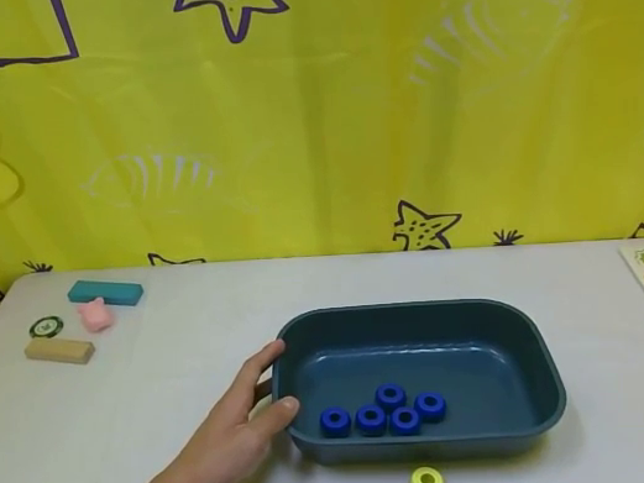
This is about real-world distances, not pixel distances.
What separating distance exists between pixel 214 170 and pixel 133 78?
0.137 m

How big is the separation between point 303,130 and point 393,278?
22.8cm

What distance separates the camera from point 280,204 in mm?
692

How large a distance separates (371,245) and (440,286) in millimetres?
107

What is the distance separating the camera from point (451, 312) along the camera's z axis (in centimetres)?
61.7

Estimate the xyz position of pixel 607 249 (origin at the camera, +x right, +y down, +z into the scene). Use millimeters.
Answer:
(335, 11, 706)

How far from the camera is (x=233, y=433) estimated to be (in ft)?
1.472

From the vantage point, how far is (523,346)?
1.908 feet

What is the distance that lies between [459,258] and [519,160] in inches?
5.85

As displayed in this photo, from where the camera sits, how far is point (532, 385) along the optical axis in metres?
0.551

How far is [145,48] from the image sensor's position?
54.6 centimetres

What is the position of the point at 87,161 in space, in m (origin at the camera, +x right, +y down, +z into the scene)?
(-0.257, -0.097, 0.633)

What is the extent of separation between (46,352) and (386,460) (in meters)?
0.395

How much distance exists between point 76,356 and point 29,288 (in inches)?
6.68

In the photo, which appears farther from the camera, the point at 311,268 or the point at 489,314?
the point at 311,268

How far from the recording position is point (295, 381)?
1.923 ft

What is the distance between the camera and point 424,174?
0.669 m

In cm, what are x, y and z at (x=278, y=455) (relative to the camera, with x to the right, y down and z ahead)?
(-4.0, 21.8, 52.6)

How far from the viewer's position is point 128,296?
2.275 ft
